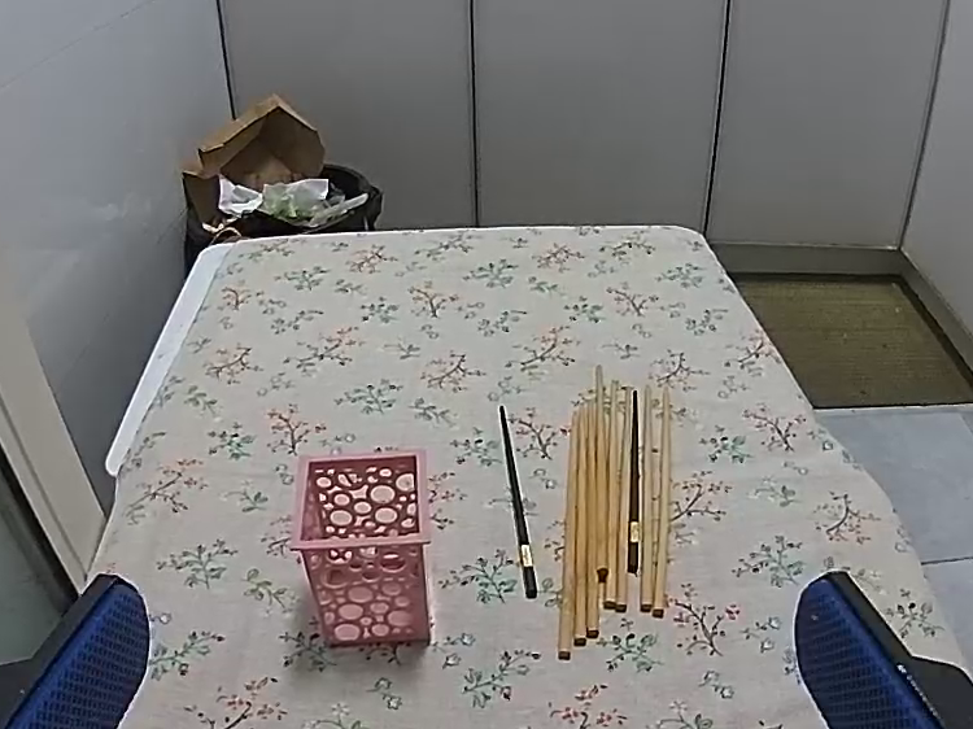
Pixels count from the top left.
the pink lattice holder measured length - 11.9 cm
the pink lattice holder width, estimated - 7.2 cm
the pink lattice holder distance from viewpoint - 45.1 cm
lens-to-black chopstick at pixel 501,407 distance - 67.3 cm
